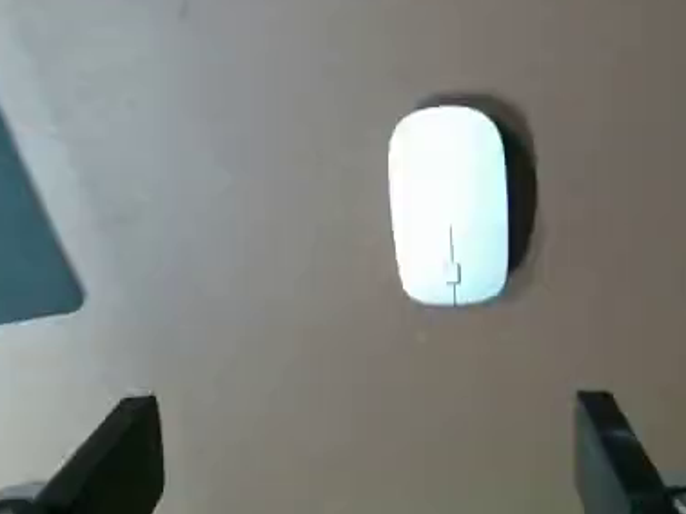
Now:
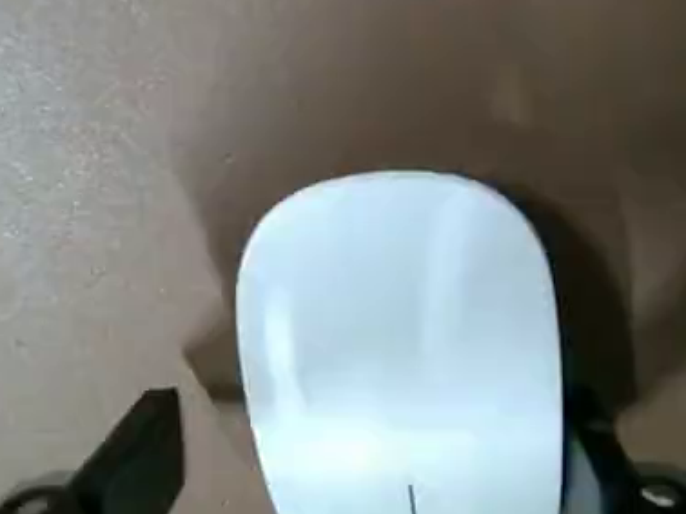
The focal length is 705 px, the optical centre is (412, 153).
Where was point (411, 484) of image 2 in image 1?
[450, 225]
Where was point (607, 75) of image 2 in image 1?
[517, 78]
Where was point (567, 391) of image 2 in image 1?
[507, 200]
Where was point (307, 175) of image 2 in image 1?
[411, 115]
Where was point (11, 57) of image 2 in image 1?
[311, 71]
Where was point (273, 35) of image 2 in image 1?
[403, 64]
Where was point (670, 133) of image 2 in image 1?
[540, 99]
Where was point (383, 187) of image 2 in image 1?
[441, 115]
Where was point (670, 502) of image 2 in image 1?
on the gripper
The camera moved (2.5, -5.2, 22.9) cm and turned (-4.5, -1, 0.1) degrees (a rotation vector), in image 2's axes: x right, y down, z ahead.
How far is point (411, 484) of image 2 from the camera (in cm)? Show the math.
Same point in image 1: (450, 225)
Lens distortion: small
With the camera's turn undone = (450, 225) rotated by (4.5, 1, -0.1) degrees = (462, 169)
Parallax in y = 169 - 484 = -315 px
Pixels from centre = 169 - 153 = 16 px
Depth = (focal length * move down - pixels from centre * move ahead) / parallax = (705 * (-5.2) - 16 * 22.9) / (-315) = (-3666 - 366.4) / (-315) = -4032.4 / (-315) = 12.8 cm
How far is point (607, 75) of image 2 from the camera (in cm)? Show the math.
Same point in image 1: (517, 78)
Lens distortion: small
With the camera's turn undone = (517, 78) rotated by (4.5, 1, -0.1) degrees = (531, 21)
Parallax in x = 531 - 607 = -76 px
Pixels from centre = 531 - 412 = 119 px
Depth = (focal length * move right - pixels from centre * move ahead) / parallax = (705 * 2.5 - 119 * 22.9) / (-76) = (1762.5 - 2725.1) / (-76) = -962.6 / (-76) = 12.7 cm
